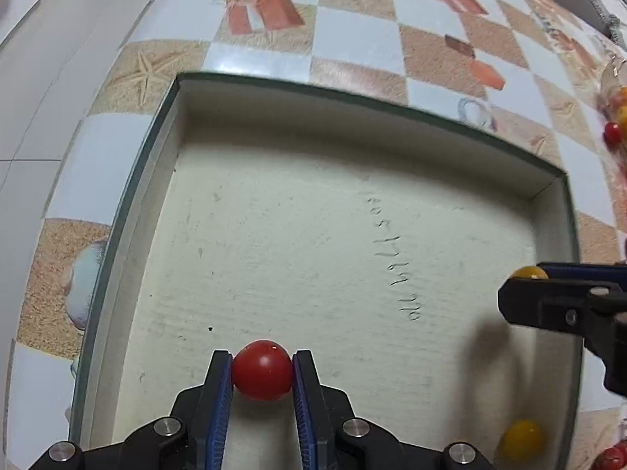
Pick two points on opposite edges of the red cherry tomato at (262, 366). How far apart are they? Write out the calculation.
Actual size ≈ 2.1 cm
Opposite edges: (262, 340), (262, 399)
Apparent size = 399 − 340 = 59 px
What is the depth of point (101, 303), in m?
0.114
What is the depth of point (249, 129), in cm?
16.6
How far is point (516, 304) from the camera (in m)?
0.108
